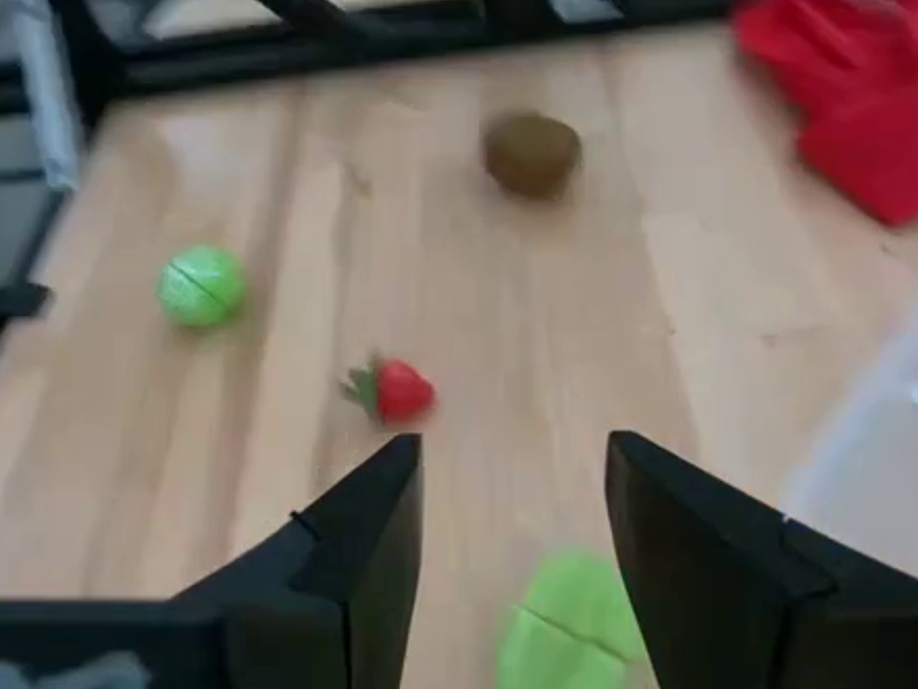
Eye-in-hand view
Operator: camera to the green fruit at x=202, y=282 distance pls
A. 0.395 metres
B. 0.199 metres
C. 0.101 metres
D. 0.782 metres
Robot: A
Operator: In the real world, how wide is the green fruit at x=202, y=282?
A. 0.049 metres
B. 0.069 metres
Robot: A
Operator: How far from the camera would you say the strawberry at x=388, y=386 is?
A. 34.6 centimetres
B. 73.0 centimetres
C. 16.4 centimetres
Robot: A
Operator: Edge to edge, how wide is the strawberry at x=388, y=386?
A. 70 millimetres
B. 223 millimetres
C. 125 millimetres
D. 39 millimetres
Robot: D
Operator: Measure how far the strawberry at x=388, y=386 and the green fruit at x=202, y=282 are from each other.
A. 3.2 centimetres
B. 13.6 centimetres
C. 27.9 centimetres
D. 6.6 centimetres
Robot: B
